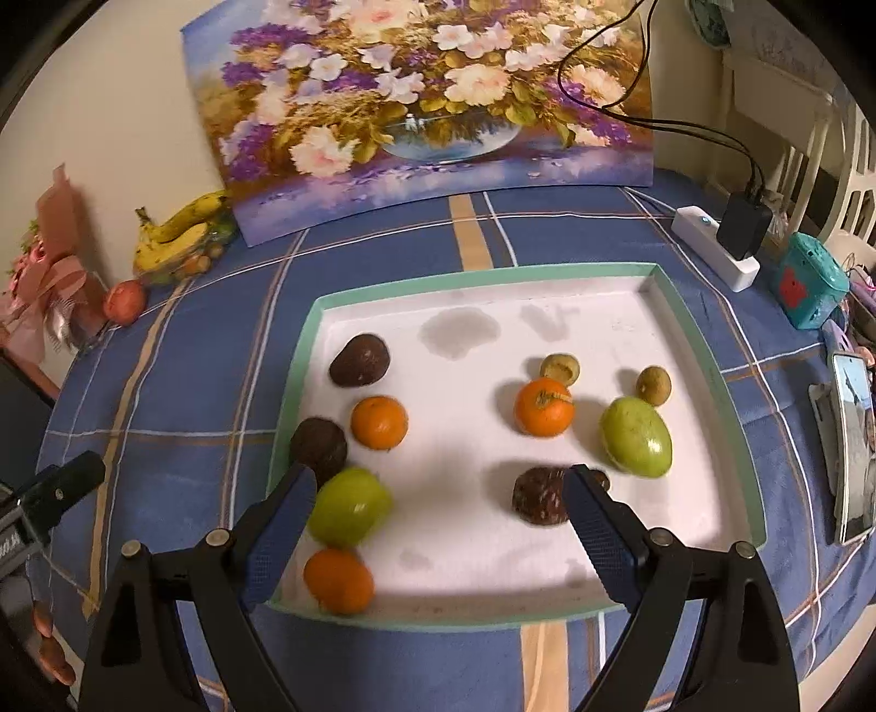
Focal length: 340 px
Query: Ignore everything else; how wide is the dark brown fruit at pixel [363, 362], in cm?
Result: 4 cm
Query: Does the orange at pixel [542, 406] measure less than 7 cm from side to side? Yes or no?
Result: yes
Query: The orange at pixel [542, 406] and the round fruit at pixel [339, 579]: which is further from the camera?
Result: the orange
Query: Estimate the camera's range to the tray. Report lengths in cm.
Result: 17 cm
